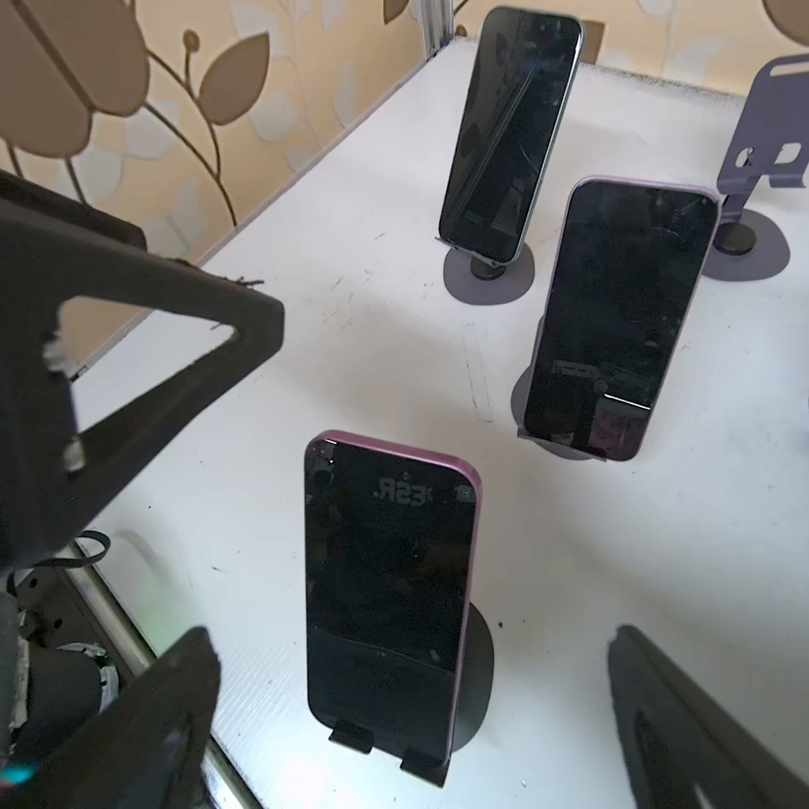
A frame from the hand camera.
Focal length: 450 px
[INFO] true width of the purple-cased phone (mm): 71
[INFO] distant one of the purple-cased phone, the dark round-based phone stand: dark round-based phone stand
